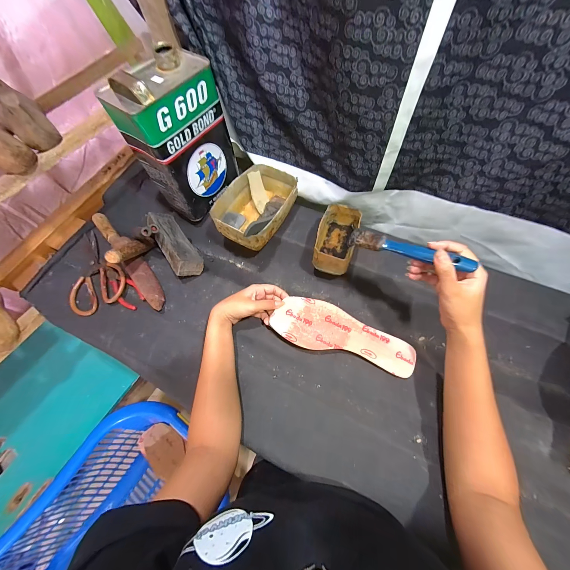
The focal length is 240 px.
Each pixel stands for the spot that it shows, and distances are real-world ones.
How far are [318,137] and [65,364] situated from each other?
0.92m

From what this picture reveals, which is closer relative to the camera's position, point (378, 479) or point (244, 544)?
point (244, 544)

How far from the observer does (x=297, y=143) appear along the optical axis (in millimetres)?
626

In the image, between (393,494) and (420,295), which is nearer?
(393,494)

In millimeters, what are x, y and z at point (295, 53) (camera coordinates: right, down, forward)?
(22, -474, 495)

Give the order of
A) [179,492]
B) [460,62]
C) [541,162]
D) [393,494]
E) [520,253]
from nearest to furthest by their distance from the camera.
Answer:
[179,492] → [393,494] → [460,62] → [541,162] → [520,253]

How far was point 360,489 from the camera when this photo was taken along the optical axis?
1.090 ft

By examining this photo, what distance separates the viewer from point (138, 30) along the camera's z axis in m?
0.62

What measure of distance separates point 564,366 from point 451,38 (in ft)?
1.84

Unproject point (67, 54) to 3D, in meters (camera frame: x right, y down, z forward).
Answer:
(-0.620, -0.657, 0.691)

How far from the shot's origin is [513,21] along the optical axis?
344 mm

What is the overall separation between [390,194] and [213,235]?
47.0cm

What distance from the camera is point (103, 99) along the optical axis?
14.50 inches

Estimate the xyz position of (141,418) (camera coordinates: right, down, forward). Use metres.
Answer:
(-0.394, 0.367, 0.666)

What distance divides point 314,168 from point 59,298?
659mm

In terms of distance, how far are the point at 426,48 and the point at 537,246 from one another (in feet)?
1.70

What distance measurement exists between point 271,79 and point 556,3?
460 mm

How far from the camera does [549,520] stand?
0.31 metres

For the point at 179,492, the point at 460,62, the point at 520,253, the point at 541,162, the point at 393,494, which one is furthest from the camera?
the point at 520,253

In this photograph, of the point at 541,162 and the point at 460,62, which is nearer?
the point at 460,62

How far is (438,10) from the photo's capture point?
1.117 feet

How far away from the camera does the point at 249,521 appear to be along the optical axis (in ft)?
0.68

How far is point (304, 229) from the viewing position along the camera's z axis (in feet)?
1.74
